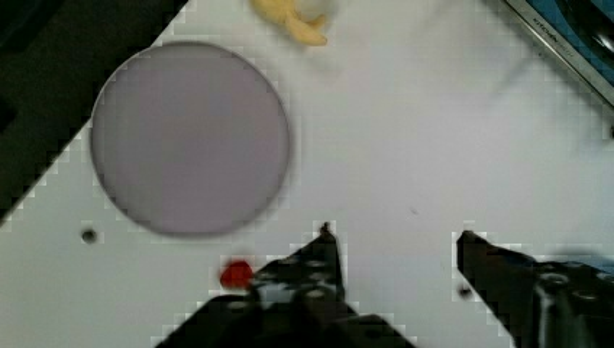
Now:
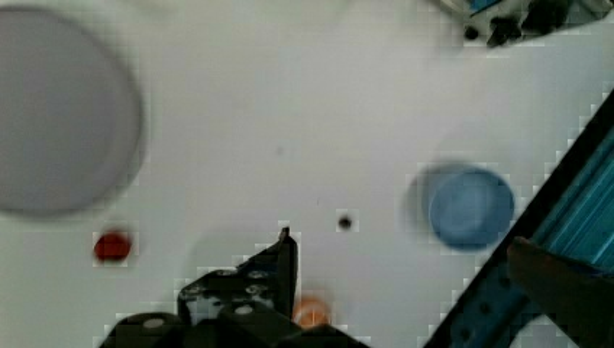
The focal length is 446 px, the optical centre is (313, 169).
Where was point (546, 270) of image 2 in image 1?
on the gripper
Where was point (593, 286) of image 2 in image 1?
on the gripper
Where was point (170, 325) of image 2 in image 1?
on the gripper
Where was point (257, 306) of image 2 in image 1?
on the gripper
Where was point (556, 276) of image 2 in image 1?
on the gripper
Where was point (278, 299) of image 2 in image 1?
on the gripper
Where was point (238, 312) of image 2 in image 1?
on the gripper
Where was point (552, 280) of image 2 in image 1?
on the gripper
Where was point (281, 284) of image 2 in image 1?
on the gripper
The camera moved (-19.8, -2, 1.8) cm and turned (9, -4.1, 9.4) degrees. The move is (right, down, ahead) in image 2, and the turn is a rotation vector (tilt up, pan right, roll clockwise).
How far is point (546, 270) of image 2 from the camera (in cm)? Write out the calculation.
In image 1: it moves with the camera, so can't triangulate
Estimated depth ≈ 14.7 cm
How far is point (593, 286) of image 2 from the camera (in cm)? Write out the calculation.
In image 1: it moves with the camera, so can't triangulate
Estimated depth ≈ 12.3 cm
